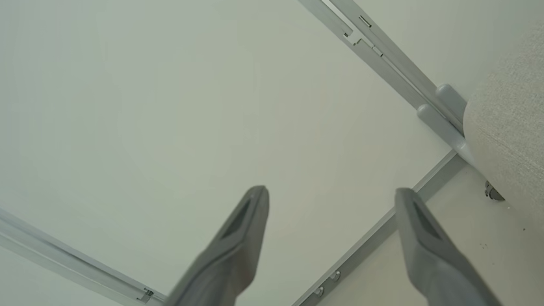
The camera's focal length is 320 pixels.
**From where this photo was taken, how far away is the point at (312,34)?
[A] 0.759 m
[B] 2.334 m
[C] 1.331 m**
A

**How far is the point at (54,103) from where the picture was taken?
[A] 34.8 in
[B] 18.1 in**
A

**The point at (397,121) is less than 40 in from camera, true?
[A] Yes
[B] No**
A

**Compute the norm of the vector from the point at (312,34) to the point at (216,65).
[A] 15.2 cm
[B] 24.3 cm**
B

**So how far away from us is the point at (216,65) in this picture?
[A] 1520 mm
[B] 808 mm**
B

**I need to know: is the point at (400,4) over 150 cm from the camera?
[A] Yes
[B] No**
B

